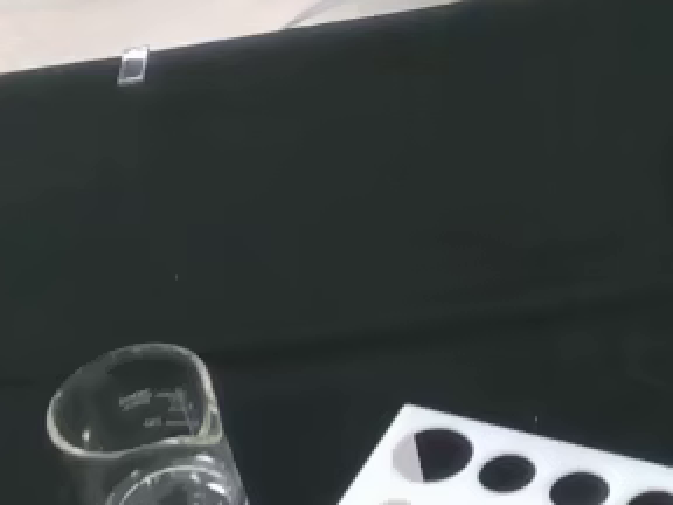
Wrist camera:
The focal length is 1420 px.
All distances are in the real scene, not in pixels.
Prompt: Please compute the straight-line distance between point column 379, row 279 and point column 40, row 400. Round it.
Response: 19 cm

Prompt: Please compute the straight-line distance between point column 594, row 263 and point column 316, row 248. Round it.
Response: 16 cm

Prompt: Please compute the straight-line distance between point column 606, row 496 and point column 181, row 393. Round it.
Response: 19 cm

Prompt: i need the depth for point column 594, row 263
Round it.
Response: 75 cm

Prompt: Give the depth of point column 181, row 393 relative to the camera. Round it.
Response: 61 cm

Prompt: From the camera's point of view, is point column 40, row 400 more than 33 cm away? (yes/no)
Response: yes

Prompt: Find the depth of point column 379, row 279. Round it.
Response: 77 cm

